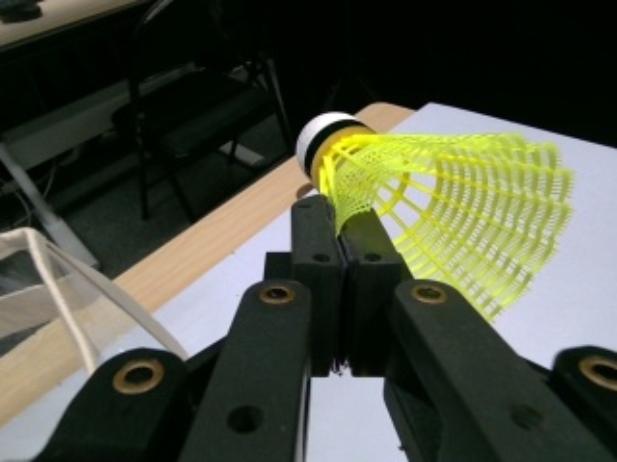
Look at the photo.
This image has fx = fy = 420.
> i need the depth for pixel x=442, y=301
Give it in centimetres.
7.4
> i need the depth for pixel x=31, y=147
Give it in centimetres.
140.7
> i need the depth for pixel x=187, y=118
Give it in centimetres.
115.5
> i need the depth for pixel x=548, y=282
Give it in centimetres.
38.0
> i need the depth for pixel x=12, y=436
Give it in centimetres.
33.2
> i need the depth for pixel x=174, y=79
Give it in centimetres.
134.6
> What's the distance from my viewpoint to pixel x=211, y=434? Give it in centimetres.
4.7
